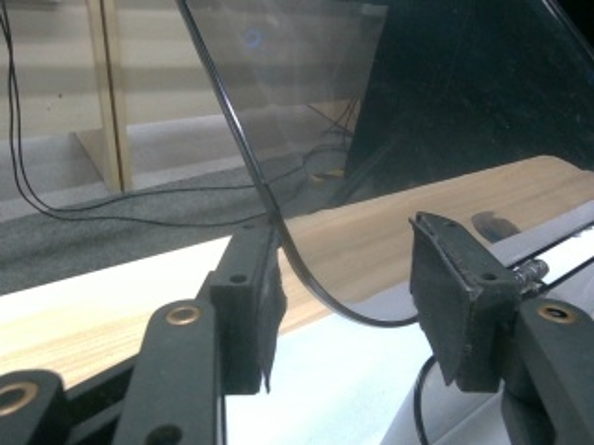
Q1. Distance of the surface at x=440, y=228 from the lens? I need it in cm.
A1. I'd estimate 9 cm.

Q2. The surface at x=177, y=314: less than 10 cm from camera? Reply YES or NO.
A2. YES

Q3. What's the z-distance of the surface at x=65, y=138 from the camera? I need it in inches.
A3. It's about 61 in away.

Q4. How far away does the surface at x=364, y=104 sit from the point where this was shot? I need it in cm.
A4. It's about 17 cm away.

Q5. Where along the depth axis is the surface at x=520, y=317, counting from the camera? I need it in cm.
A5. The depth is 7 cm.

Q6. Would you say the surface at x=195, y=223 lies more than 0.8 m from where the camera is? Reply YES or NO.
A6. YES

